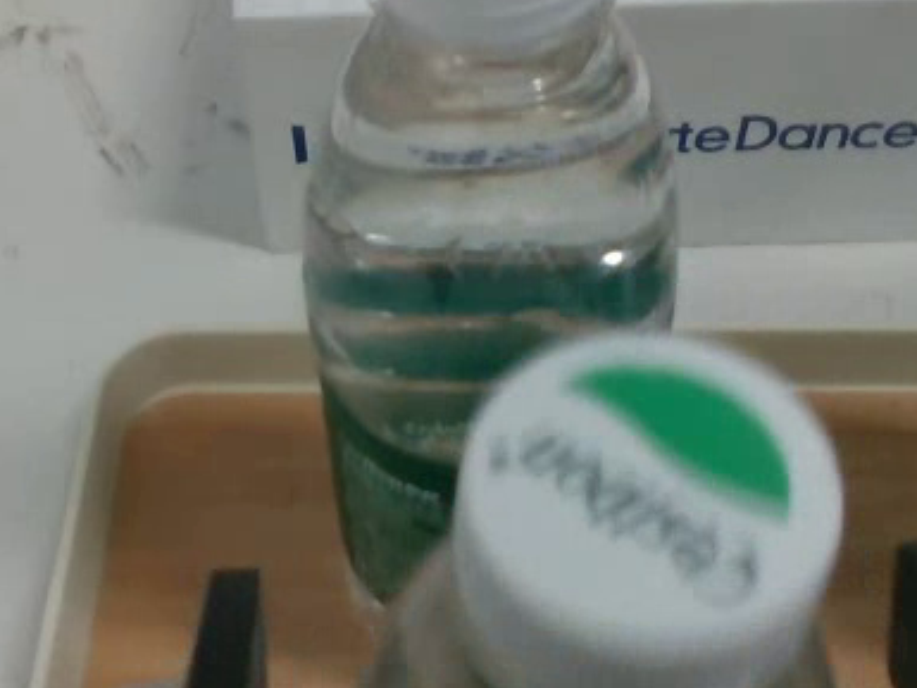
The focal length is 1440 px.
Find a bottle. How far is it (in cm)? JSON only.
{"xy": [491, 208], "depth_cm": 19.7}
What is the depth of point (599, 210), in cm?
19.7
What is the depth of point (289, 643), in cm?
31.8
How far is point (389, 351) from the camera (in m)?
0.220
